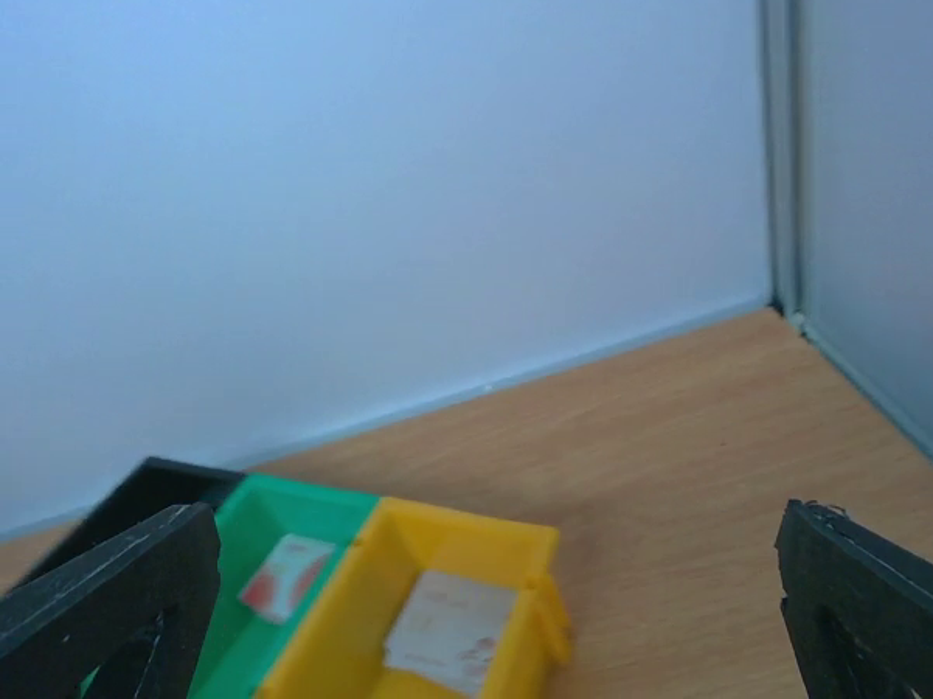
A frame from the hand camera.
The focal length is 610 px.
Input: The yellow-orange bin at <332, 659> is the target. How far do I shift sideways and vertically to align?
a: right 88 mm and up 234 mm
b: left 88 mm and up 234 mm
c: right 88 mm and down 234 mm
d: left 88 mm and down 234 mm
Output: d: left 88 mm and down 234 mm
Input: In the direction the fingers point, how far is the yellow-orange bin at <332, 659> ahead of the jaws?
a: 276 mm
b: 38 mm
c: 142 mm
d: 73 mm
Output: c: 142 mm
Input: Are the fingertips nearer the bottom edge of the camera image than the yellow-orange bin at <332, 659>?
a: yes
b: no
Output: b: no
